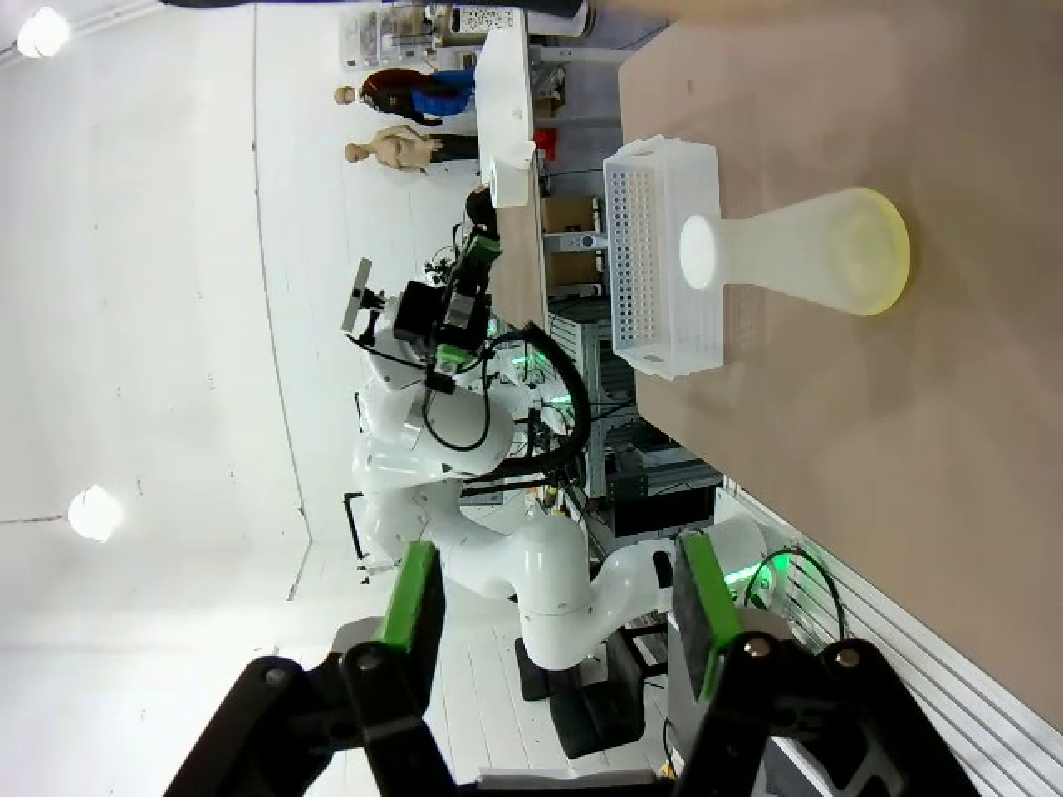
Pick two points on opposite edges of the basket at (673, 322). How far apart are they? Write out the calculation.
Physical size ~ 28.7 cm
Opposite edges: (659, 136), (672, 379)
Size in pixels = sqrt((672 - 659)**2 + (379 - 136)**2) = 243 px
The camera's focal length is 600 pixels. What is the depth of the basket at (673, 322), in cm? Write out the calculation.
Distance from the camera = focal length * physical size / size in pixels = 600 * 28.7 / 243 = 70.9 cm
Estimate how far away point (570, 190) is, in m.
3.605
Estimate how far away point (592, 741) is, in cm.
259.9
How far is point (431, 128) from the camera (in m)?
4.267
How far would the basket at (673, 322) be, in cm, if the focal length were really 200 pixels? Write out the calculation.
Distance from the camera = focal length * physical size / size in pixels = 200 * 28.7 / 243 = 23.6 cm
